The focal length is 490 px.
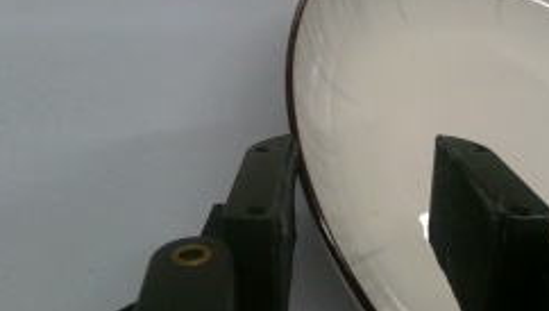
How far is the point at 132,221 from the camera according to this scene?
130mm

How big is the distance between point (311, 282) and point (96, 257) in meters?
0.057

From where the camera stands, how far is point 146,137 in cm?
14.2

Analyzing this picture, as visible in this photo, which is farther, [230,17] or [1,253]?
[230,17]

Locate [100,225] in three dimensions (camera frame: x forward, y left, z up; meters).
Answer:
(0.128, 0.043, -0.018)

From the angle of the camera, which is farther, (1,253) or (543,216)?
(1,253)

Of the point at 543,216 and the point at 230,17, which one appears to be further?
the point at 230,17

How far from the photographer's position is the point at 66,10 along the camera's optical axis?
157 mm

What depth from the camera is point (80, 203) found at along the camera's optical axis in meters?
0.129

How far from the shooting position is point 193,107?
151 mm

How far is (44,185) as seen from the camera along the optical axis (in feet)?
0.423

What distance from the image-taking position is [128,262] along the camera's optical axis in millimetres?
126

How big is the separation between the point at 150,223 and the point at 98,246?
0.045 feet

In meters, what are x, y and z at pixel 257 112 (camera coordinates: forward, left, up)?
(0.156, 0.005, 0.013)

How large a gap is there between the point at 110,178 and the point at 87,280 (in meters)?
0.027

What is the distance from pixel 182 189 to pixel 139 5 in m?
0.066

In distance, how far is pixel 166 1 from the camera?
0.552 feet

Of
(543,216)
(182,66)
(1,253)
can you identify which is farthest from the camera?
(182,66)

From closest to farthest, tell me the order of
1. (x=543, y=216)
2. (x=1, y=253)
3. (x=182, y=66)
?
(x=543, y=216), (x=1, y=253), (x=182, y=66)

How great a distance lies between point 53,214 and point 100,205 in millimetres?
11

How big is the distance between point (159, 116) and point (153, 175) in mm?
19

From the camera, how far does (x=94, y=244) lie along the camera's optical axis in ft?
0.411

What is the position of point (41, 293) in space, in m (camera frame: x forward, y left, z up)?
(0.118, 0.054, -0.032)
